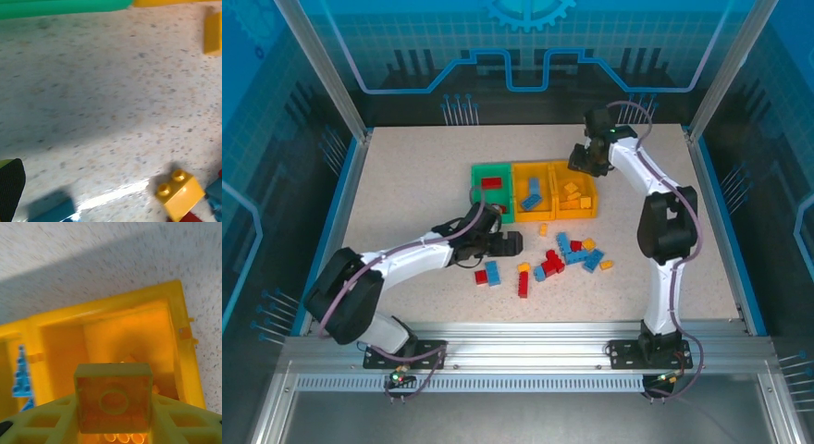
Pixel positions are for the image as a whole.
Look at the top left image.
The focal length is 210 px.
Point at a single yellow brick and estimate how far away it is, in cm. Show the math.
Pixel: (221, 31)
Opposite edges: (220, 11), (220, 55)
Size in the image = 55 - 11 = 44 px
True size ~ 3.4 cm
Distance = focal length * true size / size in the image = 210 * 3.4 / 44 = 16.2 cm
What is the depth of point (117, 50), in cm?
15.4
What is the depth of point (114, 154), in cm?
15.2
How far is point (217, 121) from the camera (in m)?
0.184
